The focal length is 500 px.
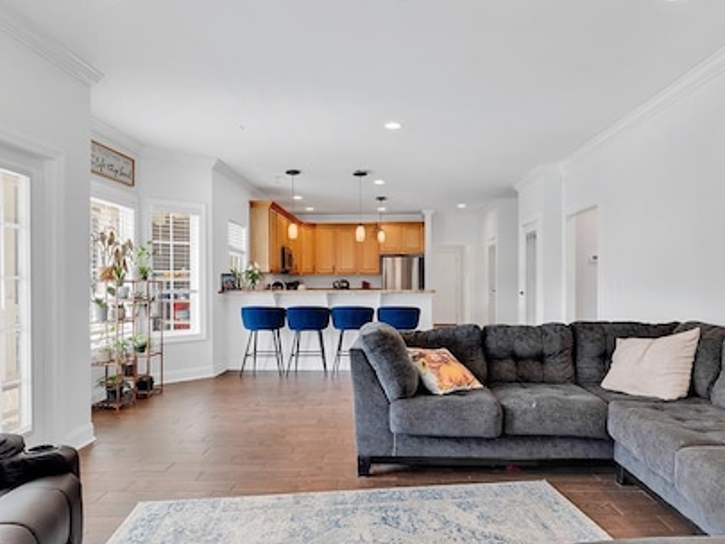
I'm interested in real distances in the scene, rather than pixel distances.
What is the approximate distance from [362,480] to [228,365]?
13.6ft

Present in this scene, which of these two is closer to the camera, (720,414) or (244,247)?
(720,414)

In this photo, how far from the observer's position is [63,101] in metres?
3.46

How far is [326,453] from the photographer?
3.32 meters

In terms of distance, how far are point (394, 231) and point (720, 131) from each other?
680cm

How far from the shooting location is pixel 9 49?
3.00m

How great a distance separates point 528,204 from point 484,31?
4463 mm

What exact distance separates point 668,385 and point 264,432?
2797 millimetres

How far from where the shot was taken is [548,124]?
475cm

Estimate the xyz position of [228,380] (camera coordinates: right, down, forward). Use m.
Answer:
(-1.57, 1.29, 5.94)

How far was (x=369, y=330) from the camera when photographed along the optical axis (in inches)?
119

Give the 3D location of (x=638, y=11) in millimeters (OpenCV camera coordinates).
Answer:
(1547, -1451, 2763)

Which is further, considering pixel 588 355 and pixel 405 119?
pixel 405 119

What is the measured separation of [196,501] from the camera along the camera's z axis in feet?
8.51

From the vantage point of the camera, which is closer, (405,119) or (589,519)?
(589,519)

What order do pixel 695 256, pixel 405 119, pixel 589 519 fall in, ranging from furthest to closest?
1. pixel 405 119
2. pixel 695 256
3. pixel 589 519

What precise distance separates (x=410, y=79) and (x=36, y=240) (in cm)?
276

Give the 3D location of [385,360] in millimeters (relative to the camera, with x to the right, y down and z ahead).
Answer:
(143, 525, 2905)

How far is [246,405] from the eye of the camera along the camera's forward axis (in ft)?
15.3

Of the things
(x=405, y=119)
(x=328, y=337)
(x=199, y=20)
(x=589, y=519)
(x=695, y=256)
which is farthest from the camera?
(x=328, y=337)

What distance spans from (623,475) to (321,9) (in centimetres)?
310

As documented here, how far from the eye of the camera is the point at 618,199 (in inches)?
185

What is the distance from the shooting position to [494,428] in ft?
9.21
